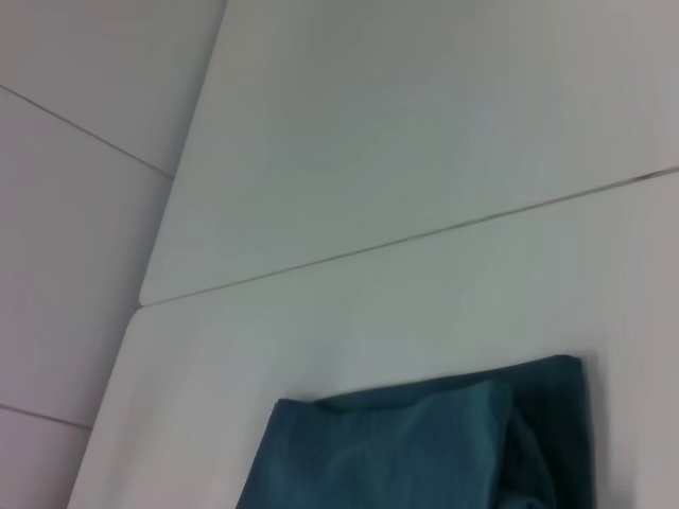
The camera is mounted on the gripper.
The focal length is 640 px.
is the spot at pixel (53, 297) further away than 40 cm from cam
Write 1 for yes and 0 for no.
1
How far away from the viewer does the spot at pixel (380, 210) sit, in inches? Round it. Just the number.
22
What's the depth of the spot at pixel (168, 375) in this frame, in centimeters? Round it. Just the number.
73
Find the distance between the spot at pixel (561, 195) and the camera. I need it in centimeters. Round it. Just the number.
43
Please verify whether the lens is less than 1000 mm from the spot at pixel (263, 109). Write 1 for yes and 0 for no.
1
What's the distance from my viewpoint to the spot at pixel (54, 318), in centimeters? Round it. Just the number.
85
